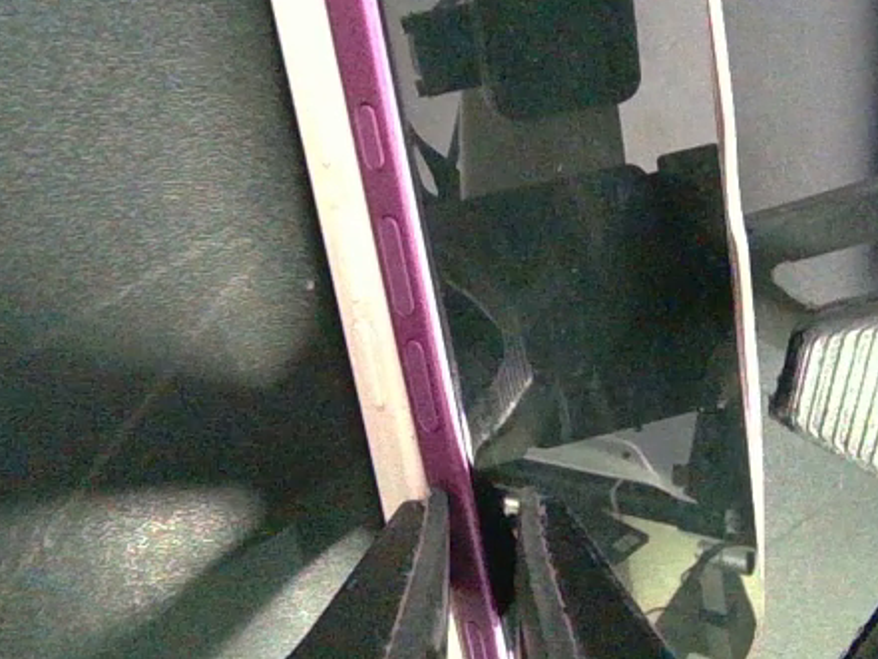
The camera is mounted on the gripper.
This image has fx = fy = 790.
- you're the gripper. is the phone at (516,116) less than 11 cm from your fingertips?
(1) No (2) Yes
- 2
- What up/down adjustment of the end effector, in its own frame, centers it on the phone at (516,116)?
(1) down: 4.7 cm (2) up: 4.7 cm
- 2
